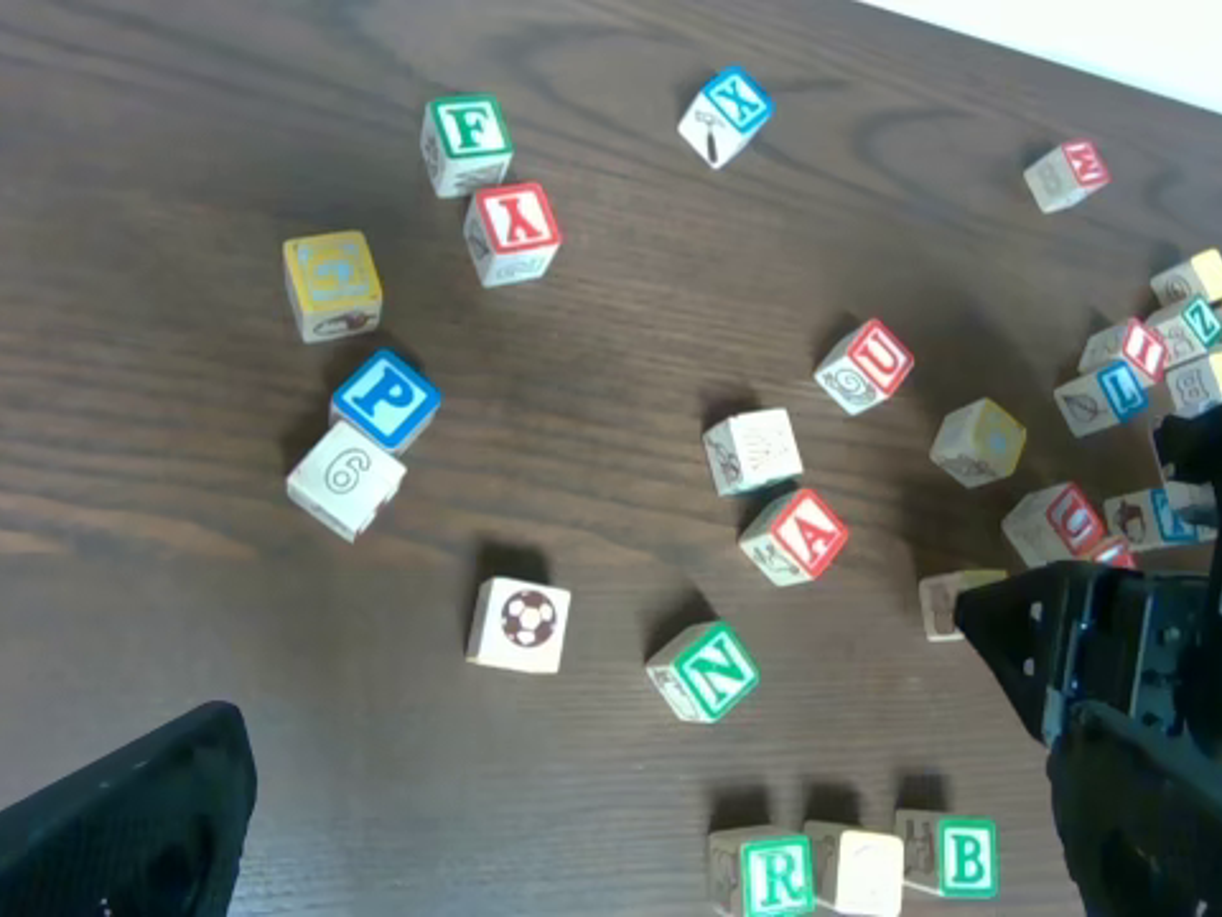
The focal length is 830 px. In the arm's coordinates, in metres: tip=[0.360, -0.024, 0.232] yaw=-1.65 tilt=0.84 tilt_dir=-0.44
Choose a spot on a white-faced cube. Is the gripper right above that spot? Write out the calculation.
White-faced cube: pixel (731, 105)
Spot straight below the gripper: (402, 734)
Gap right in the picture ≈ 0.124 m
Gap up in the picture ≈ 0.295 m
Picture right, in the arm's axes = (cos(yaw), sin(yaw)) = (cos(-1.65), sin(-1.65)) = (-0.079, -0.997)
Picture up, in the arm's axes = (-sin(yaw), cos(yaw)) = (0.997, -0.079)
Move = gap right · picture right + gap up · picture up = 0.124 · (-0.079, -0.997) + 0.295 · (0.997, -0.079) = (0.284, -0.147) m
New position = tip + move = (0.360, -0.024) + (0.284, -0.147) = (0.644, -0.171) m
Distance to move = √(0.284² + (-0.147)²) = 0.320 m
Lined up (within 0.02 m)? 0.320 ≥ 0.02, so no
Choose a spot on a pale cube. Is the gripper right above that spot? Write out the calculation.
Pale cube: pixel (869, 365)
Spot straight below the gripper: (402, 734)
Gap right in the picture ≈ 0.195 m
Gap up in the picture ≈ 0.169 m
Picture right, in the arm's axes = (cos(yaw), sin(yaw)) = (cos(-1.65), sin(-1.65)) = (-0.079, -0.997)
Picture up, in the arm's axes = (-sin(yaw), cos(yaw)) = (0.997, -0.079)
Move = gap right · picture right + gap up · picture up = 0.195 · (-0.079, -0.997) + 0.169 · (0.997, -0.079) = (0.153, -0.208) m
New position = tip + move = (0.360, -0.024) + (0.153, -0.208) = (0.513, -0.232) m
Distance to move = √(0.153² + (-0.208)²) = 0.258 m
Lined up (within 0.02 m)? 0.258 ≥ 0.02, so no
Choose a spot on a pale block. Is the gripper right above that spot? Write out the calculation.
Pale block: pixel (523, 610)
Spot straight below the gripper: (402, 734)
Gap right in the picture ≈ 0.036 m
Gap up in the picture ≈ 0.045 m
Picture right, in the arm's axes = (cos(yaw), sin(yaw)) = (cos(-1.65), sin(-1.65)) = (-0.079, -0.997)
Picture up, in the arm's axes = (-sin(yaw), cos(yaw)) = (0.997, -0.079)
Move = gap right · picture right + gap up · picture up = 0.036 · (-0.079, -0.997) + 0.045 · (0.997, -0.079) = (0.042, -0.039) m
New position = tip + move = (0.360, -0.024) + (0.042, -0.039) = (0.402, -0.063) m
Distance to move = √(0.042² + (-0.039)²) = 0.057 m
Lined up (within 0.02 m)? 0.057 ≥ 0.02, so no
